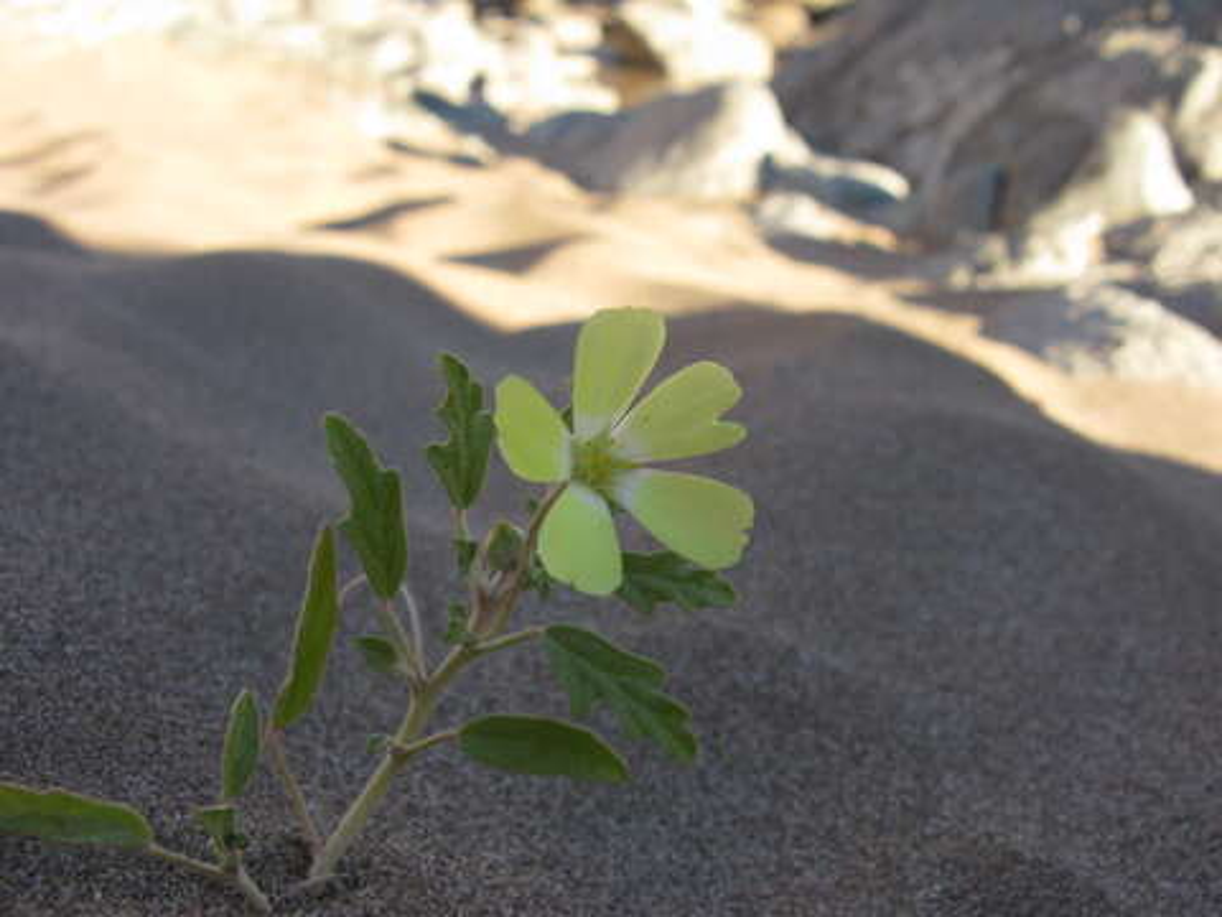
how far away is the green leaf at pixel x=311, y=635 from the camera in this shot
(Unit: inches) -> 11 inches
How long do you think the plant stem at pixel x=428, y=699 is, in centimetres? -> 7 centimetres
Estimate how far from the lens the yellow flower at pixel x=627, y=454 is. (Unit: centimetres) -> 27 centimetres
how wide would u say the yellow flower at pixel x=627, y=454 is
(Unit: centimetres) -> 4 centimetres
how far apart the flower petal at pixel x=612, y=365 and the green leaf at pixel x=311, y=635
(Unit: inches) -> 2 inches
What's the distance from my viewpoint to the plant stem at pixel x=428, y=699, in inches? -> 11 inches
